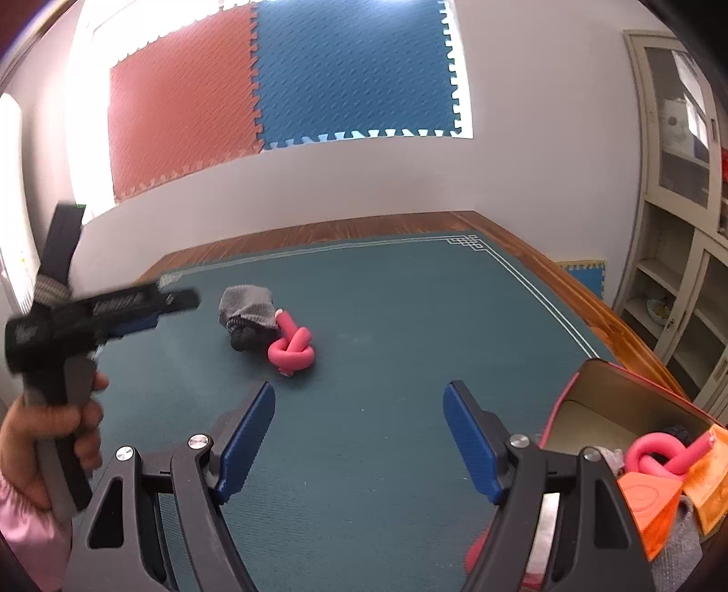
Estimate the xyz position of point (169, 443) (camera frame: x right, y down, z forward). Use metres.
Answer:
(-0.178, 0.125, 0.195)

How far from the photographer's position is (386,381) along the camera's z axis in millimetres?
251

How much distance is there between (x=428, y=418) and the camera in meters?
0.211

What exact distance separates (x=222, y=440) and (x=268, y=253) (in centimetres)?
54.7

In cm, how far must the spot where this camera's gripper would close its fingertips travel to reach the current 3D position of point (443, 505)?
11.1

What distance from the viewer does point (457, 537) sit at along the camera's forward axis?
0.125 metres

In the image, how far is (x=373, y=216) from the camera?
752 mm

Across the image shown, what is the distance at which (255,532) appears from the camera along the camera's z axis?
0.136 m

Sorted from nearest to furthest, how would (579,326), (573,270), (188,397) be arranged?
(188,397)
(579,326)
(573,270)

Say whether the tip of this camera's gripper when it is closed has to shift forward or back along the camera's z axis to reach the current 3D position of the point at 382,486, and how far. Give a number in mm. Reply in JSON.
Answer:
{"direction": "forward", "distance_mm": 37}

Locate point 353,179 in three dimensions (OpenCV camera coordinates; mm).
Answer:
(-14, -352, 700)

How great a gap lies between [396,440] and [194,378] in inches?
8.99

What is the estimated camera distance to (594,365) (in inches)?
6.35

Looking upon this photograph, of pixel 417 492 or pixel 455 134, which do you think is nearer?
pixel 417 492

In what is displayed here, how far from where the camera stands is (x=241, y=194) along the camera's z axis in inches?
27.26

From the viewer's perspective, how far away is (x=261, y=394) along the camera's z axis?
9.8 cm

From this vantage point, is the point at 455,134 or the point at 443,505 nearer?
the point at 443,505

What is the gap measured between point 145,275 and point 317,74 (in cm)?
72.0

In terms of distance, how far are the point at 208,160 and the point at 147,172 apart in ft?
0.788

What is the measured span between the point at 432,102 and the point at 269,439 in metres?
0.826

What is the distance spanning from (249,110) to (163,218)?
16.69 inches

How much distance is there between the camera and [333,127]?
637 millimetres

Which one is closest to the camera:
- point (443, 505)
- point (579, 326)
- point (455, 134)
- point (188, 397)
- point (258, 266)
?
point (443, 505)

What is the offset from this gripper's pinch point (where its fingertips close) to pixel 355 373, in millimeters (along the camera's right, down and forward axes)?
(-4, 24, 136)

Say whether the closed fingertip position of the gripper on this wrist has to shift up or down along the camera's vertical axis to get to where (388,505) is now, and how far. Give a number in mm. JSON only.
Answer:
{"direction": "down", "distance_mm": 94}

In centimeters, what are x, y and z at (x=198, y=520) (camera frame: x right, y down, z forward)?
(-3.6, 4.7, 4.1)

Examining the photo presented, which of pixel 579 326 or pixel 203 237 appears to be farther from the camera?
pixel 203 237
